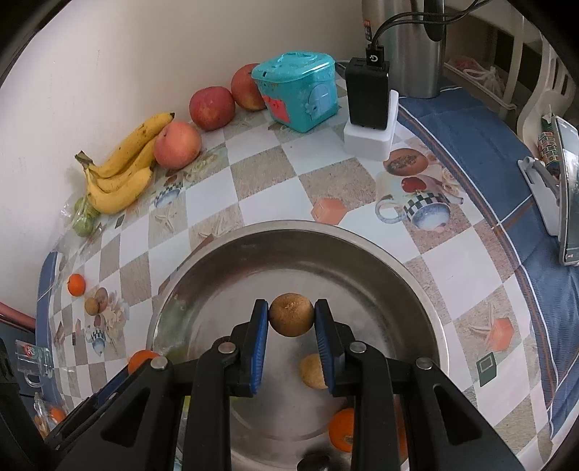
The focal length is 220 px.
> I want the one farther from the camera, the surface at (262,322) or the surface at (168,325). Tell me briefly.
The surface at (168,325) is further away.
> Going by depth from the camera, is the surface at (107,161) the nearer one relative to the surface at (423,158)?
No
> Camera-to-surface at (284,184) range? Tell me briefly.
Depth: 21.8 centimeters.
> the depth at the surface at (329,71)? Tell me briefly.
It's about 18.4 centimeters away.
> What's the range from the camera to the surface at (436,169)? Tell me briefly.
Approximately 18.3 centimeters.
> Estimate the true distance between the surface at (423,158) and the surface at (436,169). Tell me briefly.
Estimated: 1.9 centimeters.
> Estimate how far the surface at (168,325) lies from the surface at (262,322) in the physical scene. Tell me briefly.
Straight line: 12.1 centimeters.
